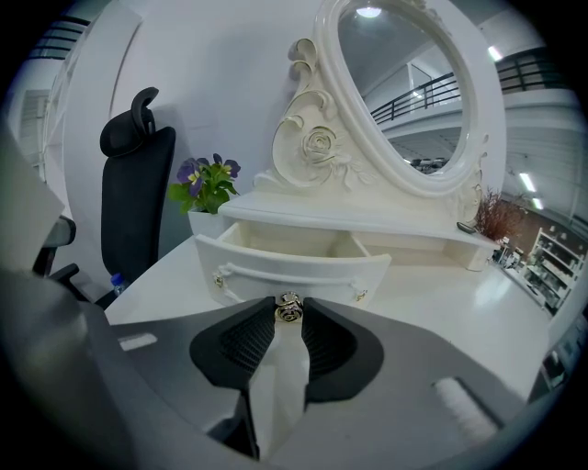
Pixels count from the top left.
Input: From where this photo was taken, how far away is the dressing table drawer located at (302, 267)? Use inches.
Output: Roughly 4.0 inches
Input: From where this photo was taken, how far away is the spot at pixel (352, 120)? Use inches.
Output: Roughly 6.7 inches
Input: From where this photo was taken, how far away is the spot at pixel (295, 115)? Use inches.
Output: Roughly 6.9 inches
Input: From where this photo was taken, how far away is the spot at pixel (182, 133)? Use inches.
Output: Roughly 9.9 inches
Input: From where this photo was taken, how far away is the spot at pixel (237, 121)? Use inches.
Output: Roughly 9.6 inches
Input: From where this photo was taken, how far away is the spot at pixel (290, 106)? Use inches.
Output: Roughly 6.7 inches
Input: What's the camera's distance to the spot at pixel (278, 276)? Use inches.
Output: Roughly 4.1 inches
